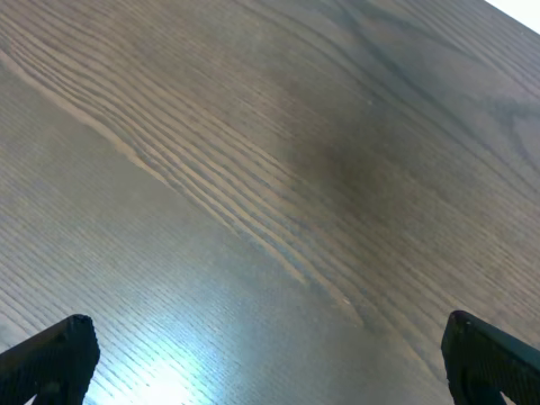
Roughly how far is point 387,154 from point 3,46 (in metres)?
0.387

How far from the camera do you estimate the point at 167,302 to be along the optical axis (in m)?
0.317

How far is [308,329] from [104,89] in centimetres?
29.4

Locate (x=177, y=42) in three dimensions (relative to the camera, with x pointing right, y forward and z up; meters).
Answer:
(-0.092, 0.358, 0.159)

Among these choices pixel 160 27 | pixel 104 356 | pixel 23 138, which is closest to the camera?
pixel 104 356

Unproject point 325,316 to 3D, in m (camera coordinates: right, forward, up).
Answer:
(0.049, 0.325, -0.101)

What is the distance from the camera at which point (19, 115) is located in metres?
0.336

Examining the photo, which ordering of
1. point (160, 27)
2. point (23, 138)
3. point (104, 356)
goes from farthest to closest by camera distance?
point (160, 27) > point (23, 138) > point (104, 356)

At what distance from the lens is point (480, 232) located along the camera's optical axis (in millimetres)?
346

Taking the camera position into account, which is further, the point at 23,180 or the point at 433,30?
the point at 433,30

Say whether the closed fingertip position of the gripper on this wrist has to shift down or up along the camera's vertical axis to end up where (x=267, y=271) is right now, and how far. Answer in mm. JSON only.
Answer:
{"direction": "down", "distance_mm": 28}

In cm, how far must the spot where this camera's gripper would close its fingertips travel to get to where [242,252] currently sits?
23.5

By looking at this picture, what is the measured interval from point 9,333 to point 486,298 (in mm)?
423

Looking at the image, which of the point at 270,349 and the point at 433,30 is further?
the point at 433,30

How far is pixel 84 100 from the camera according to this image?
34.2cm

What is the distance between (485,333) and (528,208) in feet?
1.109

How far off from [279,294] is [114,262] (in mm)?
149

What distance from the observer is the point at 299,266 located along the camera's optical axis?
13.01 inches

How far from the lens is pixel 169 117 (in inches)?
13.58

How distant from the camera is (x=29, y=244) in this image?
31.7cm

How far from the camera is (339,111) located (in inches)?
14.06

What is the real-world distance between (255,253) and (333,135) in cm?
13.5

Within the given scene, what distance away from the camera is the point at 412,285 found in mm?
334

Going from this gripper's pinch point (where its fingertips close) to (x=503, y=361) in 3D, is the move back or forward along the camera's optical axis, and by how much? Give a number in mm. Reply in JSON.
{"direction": "back", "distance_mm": 21}

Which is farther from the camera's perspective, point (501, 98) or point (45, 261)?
point (501, 98)

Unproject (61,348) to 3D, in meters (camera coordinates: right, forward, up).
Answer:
(-0.047, 0.080, -0.033)

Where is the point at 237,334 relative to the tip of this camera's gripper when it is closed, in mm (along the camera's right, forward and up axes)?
(-25, 222, -81)
